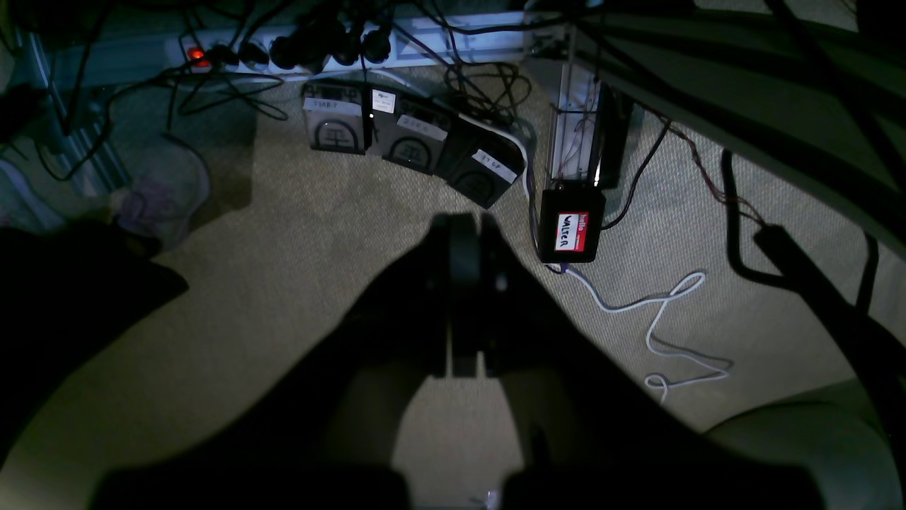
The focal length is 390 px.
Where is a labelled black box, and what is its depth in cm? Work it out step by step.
Location: (572, 226)
Opposite edges: (567, 262), (574, 187)
Size in the image = sqrt((574 - 567)^2 + (262 - 187)^2) = 75 px
Real size ≈ 14.9 cm
Depth = focal length * real size / size in the image = 390 * 14.9 / 75 = 77.5 cm
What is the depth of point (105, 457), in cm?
124.2
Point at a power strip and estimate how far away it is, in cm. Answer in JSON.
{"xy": [257, 67], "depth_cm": 58.2}
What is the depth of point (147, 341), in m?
0.990
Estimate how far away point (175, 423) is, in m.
1.152
